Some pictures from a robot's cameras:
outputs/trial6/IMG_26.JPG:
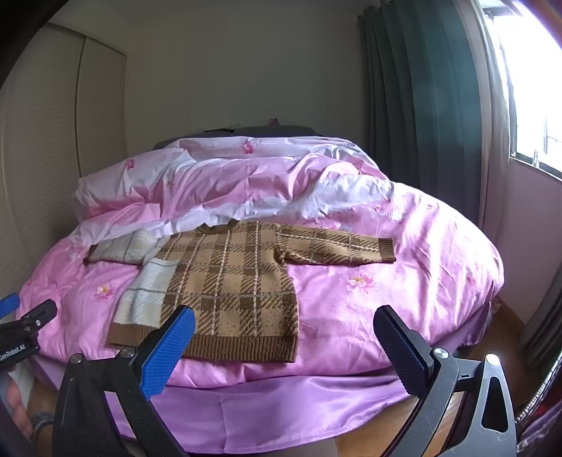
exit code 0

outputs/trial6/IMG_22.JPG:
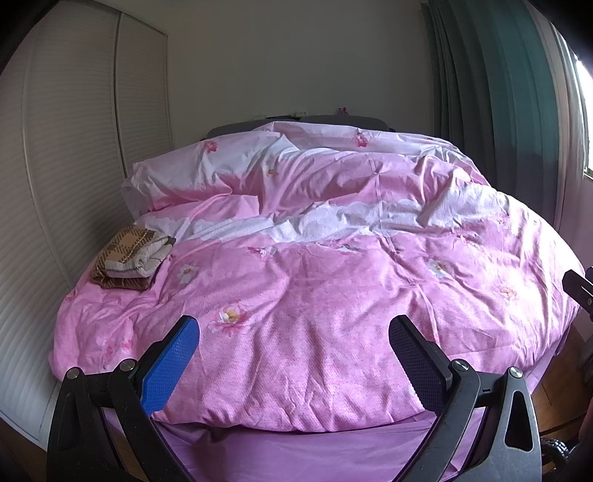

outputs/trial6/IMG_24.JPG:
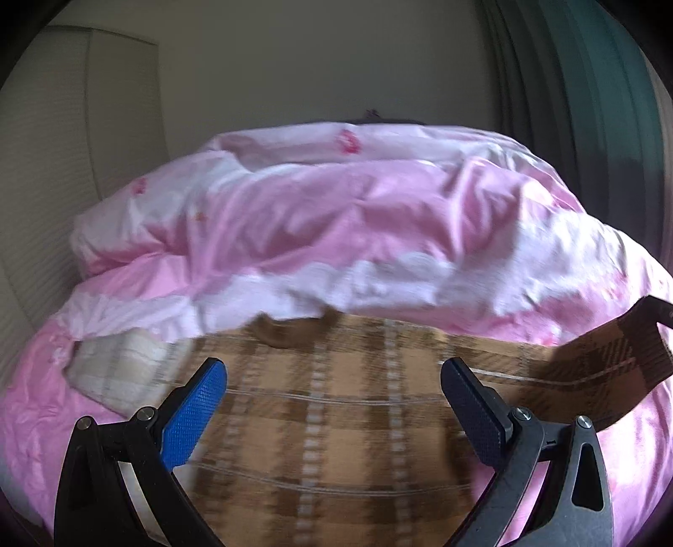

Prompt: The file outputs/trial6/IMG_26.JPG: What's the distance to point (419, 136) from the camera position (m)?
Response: 1.43

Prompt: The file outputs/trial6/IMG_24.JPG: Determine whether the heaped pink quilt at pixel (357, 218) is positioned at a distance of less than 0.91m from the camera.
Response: yes

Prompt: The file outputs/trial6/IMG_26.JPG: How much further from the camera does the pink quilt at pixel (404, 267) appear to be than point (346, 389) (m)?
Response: 0.16

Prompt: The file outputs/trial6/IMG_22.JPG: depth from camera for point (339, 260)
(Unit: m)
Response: 0.50

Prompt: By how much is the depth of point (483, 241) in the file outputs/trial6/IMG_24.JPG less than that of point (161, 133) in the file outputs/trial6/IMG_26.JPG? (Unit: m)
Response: 1.71

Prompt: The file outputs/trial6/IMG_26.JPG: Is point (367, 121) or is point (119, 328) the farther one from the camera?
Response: point (367, 121)

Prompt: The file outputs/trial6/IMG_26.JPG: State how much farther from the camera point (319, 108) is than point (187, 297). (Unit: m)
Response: 1.84

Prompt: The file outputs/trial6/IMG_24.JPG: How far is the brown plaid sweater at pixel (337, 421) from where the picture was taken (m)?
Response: 0.23

